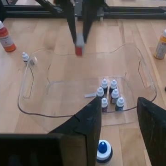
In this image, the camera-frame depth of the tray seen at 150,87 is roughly 39.8 cm.
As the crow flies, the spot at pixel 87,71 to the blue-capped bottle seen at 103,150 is 27.1 cm.
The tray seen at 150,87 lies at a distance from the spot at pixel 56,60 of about 29.9 cm.
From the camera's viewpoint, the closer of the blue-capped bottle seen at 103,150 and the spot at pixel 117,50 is the blue-capped bottle seen at 103,150.
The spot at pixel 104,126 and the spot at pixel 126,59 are 24.4 cm apart.
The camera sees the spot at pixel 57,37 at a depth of 57.2 cm.
